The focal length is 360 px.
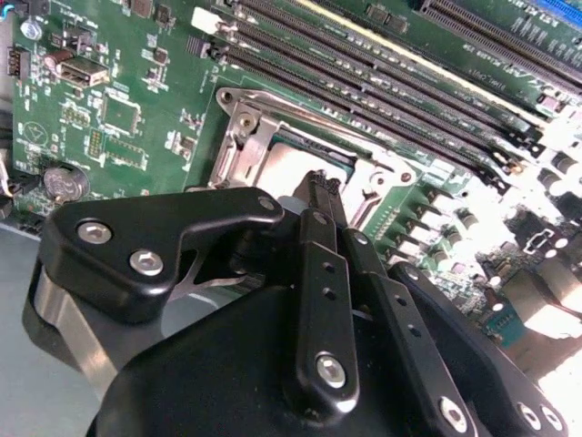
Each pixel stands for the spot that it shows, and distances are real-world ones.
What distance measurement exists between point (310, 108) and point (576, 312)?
170 mm

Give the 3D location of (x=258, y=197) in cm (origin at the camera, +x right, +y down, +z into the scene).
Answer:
(-1.0, -0.6, 11.7)

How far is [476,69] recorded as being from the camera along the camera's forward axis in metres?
0.150

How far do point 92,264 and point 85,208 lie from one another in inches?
0.63

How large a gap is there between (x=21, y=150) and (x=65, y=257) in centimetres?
16.2

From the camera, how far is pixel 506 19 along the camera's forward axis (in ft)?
0.460

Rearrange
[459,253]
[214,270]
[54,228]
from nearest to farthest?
[54,228], [214,270], [459,253]

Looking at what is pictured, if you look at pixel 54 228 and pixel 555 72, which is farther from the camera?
pixel 555 72

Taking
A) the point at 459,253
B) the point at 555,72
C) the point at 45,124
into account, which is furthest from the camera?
the point at 459,253

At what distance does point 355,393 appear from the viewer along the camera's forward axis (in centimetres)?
6.1

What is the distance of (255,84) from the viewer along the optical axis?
0.525ft

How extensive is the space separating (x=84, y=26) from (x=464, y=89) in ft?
0.541

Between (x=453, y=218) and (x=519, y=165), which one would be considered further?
(x=453, y=218)

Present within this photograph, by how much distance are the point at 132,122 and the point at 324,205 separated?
0.104 metres

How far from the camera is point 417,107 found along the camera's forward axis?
157mm

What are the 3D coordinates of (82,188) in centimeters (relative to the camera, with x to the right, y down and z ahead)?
(-11.1, -1.5, 19.1)

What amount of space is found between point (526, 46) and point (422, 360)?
5.06 inches

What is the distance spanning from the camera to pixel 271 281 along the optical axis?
0.356ft

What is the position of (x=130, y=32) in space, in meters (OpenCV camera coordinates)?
(-0.068, -0.079, 0.153)

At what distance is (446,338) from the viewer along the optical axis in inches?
3.89

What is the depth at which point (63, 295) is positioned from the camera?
0.071 meters

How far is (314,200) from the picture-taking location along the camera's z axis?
0.145 m

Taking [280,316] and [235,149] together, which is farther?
[235,149]
